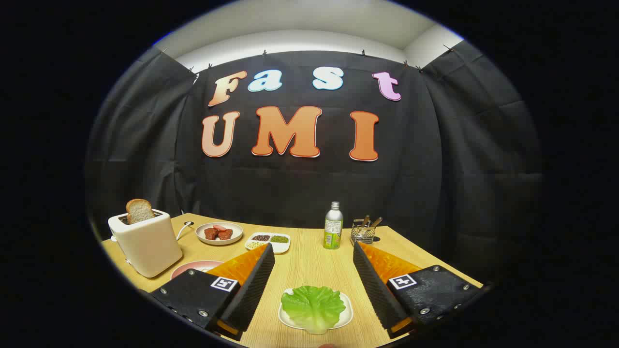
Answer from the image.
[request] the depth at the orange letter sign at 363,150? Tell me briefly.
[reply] Depth: 810 mm.
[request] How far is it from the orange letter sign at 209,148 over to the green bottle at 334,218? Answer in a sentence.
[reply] I get 907 mm.
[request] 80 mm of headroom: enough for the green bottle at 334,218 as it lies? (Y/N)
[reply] N.
